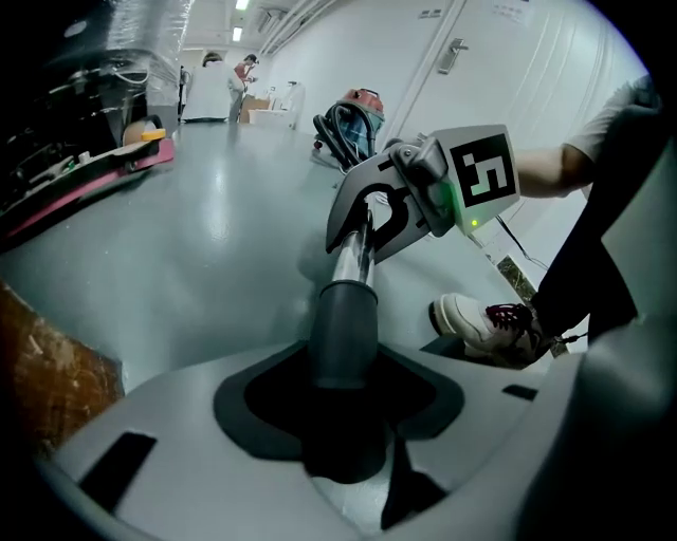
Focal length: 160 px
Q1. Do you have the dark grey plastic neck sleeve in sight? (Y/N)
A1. Y.

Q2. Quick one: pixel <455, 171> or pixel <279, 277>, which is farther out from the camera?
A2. Pixel <279, 277>.

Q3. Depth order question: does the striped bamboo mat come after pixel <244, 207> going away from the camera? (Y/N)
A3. Not in frame.

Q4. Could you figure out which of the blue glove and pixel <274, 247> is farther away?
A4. No blue glove in view.

